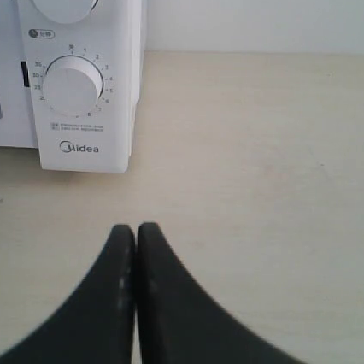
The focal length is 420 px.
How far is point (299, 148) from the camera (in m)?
0.469
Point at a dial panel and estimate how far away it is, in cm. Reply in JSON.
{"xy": [73, 82], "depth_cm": 32.5}
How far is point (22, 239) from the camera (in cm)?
35.2
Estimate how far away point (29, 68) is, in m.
0.337
